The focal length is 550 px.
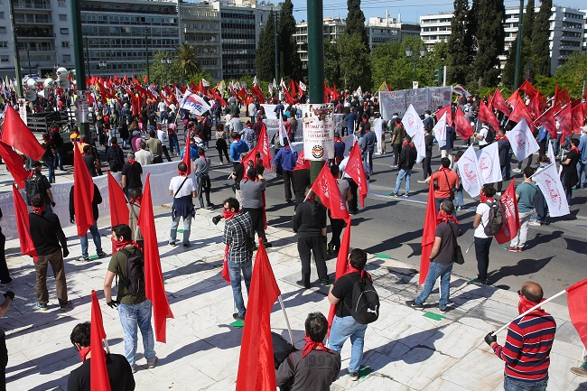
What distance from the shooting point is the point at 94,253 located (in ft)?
35.7

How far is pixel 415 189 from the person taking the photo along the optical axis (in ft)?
53.6

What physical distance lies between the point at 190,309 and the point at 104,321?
4.06ft

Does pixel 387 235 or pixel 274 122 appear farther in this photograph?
pixel 274 122

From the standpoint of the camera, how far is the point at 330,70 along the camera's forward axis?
60179 mm

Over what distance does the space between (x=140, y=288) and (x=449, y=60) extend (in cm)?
5682

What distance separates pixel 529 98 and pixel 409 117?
1231cm

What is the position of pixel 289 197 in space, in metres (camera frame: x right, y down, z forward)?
(-0.11, 0.05, 15.00)

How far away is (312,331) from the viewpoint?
13.9 ft

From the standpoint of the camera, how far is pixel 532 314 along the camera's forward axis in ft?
15.2

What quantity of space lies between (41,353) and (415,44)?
80.9 meters

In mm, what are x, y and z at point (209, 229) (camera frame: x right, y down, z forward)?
(-1915, 779, 12481)

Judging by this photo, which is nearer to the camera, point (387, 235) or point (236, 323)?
point (236, 323)

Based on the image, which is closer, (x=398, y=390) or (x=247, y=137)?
(x=398, y=390)

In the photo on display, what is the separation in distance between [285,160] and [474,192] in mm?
4792

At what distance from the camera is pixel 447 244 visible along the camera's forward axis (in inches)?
300

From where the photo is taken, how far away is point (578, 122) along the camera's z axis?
20.0 metres

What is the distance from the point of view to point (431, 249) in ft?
26.8

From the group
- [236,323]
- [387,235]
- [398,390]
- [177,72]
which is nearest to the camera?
[398,390]

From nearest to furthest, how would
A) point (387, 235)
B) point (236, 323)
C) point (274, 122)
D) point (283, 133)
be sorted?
point (236, 323), point (387, 235), point (283, 133), point (274, 122)

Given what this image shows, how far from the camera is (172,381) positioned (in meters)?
6.22

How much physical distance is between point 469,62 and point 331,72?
14.0 m

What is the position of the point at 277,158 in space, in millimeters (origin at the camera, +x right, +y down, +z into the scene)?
(-452, -1040, 15710)
